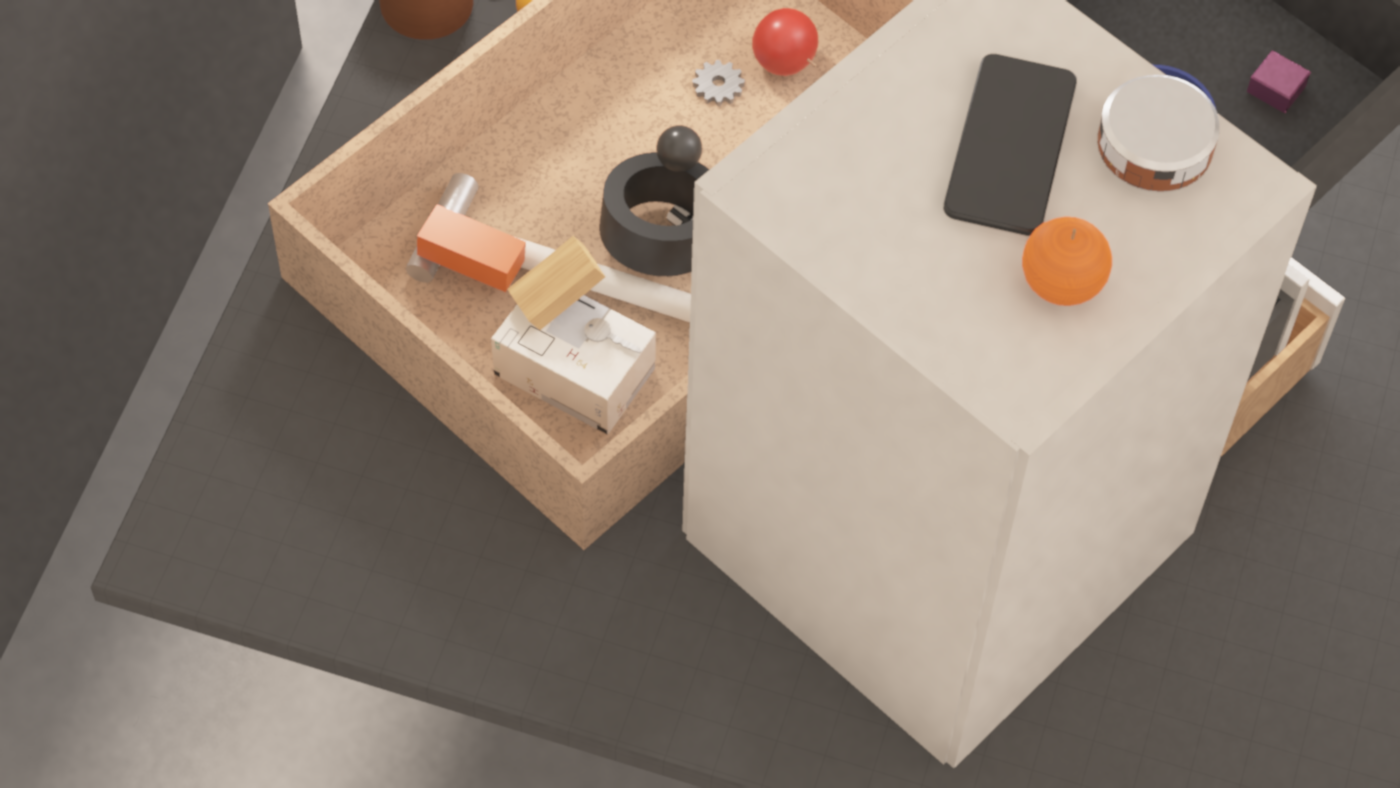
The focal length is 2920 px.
In this image, the depth of the gear located at (x=718, y=91) is roughly 9.2 ft.
In this image, the depth of the block located at (x=471, y=248) is roughly 8.7 ft.
In this image, the depth of the box located at (x=576, y=362) is roughly 8.5 ft.
In this image, the depth of pixel (x=247, y=242) is roughly 11.3 ft.
